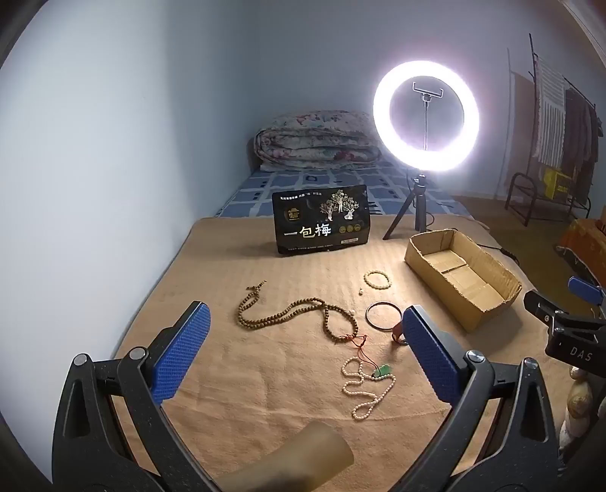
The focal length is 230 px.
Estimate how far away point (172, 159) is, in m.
0.557
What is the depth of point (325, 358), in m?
0.331
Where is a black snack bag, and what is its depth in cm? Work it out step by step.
Pixel: (318, 219)
Edge pixels: (274, 224), (369, 214)
Size in the image = sqrt((369 - 274)^2 + (224 - 214)^2) = 96 px
Physical size ≈ 23.7 cm
Distance = focal length * physical size / size in the image = 230 * 23.7 / 96 = 56.8 cm
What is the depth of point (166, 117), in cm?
48.9
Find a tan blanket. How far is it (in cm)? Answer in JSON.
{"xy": [251, 388], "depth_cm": 28.8}
